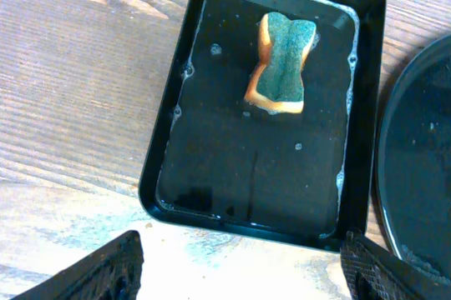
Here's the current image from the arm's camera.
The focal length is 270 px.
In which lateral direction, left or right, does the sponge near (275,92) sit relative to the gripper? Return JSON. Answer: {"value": "right"}
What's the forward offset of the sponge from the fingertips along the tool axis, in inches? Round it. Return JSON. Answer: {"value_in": 7}
